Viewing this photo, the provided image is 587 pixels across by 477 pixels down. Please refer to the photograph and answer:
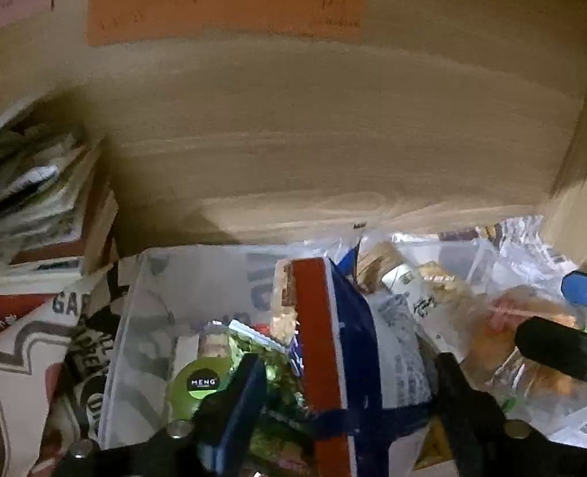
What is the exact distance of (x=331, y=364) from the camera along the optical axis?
0.287 feet

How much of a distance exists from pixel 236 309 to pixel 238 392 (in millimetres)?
200

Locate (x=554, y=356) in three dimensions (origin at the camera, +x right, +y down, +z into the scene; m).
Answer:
(0.100, 0.044, 0.103)

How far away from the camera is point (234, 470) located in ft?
0.247

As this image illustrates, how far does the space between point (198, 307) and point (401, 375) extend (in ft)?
0.709

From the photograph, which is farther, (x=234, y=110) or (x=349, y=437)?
(x=234, y=110)

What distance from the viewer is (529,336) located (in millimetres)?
115

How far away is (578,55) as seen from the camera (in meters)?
0.271

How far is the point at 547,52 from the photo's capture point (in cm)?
26.8

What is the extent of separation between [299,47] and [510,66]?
215 mm

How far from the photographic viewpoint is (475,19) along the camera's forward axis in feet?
0.794

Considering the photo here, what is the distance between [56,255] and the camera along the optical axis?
0.167 meters

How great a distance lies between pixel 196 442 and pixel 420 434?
0.066 metres

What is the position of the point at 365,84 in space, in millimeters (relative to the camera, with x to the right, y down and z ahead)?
(55, -128, 267)

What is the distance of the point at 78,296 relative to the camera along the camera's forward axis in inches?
6.70

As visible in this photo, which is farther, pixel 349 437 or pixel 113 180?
pixel 113 180

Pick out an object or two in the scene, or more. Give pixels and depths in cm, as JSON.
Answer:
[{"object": "bin", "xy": [120, 359], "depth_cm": 14.9}]
